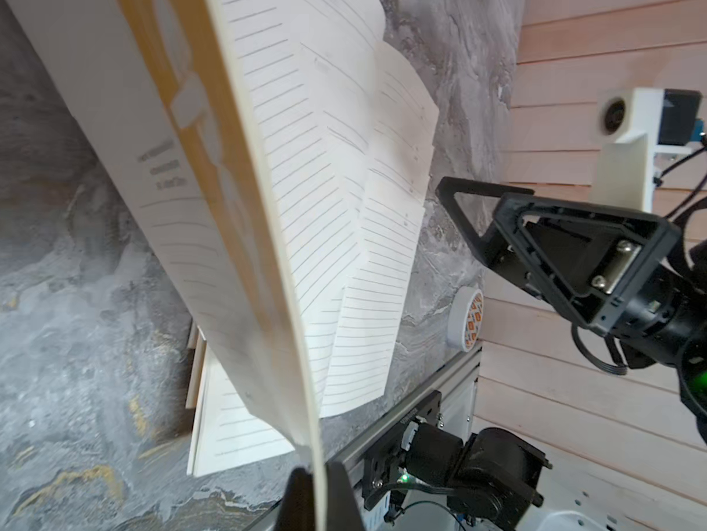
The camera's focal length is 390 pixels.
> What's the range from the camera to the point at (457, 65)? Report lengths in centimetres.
46.4
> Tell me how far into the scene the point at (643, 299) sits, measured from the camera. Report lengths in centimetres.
22.4
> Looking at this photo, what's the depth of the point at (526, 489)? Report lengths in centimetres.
42.2
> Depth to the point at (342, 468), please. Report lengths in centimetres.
9.1
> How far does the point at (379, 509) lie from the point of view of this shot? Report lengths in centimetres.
48.4
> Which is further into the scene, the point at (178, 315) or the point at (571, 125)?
point at (571, 125)
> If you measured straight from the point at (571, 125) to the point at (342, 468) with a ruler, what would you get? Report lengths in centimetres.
70.7
